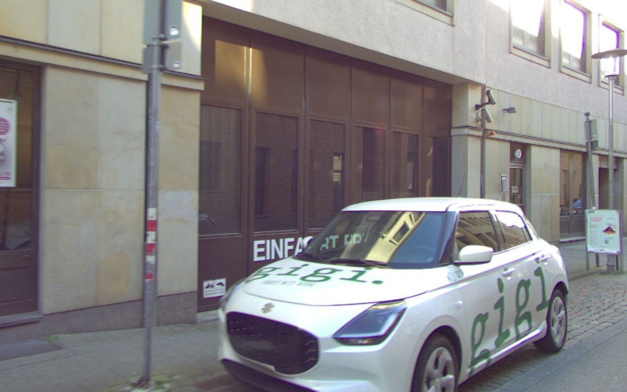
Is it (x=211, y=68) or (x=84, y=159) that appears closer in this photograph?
(x=84, y=159)

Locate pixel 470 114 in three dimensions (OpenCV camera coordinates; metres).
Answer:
(3.46, -1.77, 11.67)

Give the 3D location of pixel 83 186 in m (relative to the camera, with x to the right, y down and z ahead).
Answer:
(-2.54, -0.10, 5.19)

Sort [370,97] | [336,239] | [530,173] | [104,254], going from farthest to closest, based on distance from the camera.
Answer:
[530,173] → [370,97] → [104,254] → [336,239]

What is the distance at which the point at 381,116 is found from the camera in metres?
9.96

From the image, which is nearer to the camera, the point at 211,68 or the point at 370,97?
the point at 211,68

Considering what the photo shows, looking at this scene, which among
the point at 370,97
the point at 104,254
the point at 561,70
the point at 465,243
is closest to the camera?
the point at 465,243

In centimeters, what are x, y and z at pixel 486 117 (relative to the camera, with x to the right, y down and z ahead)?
(396, -177, 1216)

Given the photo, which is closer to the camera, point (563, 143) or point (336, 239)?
point (336, 239)

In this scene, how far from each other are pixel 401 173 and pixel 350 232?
6.29 meters

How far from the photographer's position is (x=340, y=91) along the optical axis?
909cm

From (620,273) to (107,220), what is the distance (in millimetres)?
9841

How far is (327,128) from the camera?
8.80m

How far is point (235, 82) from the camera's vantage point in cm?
731

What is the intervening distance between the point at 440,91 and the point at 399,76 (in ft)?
4.99

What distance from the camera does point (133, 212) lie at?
5.68 meters

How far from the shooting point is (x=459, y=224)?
162 inches

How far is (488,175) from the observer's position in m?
12.2

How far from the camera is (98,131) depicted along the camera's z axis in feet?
17.5

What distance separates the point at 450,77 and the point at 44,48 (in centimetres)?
901

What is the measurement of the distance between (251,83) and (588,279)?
6.99 meters

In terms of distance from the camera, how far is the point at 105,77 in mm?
5360

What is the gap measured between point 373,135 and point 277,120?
2.56m
